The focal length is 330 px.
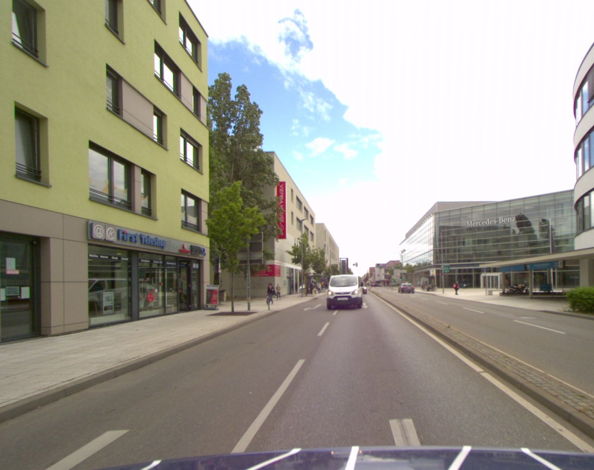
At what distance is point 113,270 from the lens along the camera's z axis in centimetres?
2059

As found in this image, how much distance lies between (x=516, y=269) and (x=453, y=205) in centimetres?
5325

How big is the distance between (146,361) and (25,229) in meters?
5.14

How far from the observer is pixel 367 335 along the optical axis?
9276mm

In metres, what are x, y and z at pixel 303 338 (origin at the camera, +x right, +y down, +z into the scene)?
(0.25, 3.12, 9.74)

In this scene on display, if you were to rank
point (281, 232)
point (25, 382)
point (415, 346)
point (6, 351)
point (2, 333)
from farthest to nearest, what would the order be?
1. point (281, 232)
2. point (2, 333)
3. point (6, 351)
4. point (415, 346)
5. point (25, 382)

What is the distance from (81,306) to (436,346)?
10.8m

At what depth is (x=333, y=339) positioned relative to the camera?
9329 mm

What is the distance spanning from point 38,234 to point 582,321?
1949cm

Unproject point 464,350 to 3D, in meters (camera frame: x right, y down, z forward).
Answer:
(3.93, 2.66, 6.90)

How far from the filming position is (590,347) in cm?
733

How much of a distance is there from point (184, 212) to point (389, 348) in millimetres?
13493

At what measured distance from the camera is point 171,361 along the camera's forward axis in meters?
8.01

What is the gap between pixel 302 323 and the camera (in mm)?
13277

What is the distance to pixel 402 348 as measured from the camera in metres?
8.09

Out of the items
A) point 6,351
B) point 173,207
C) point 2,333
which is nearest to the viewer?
point 6,351

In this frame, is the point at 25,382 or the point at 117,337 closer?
the point at 25,382

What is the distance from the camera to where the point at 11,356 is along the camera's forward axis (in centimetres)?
857

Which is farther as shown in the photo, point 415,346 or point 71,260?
point 71,260

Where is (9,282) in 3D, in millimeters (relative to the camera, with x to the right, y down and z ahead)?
(-8316, 1528, 11460)

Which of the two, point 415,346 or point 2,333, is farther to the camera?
point 2,333

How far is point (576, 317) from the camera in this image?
12602 millimetres

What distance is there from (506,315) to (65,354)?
17.7 meters
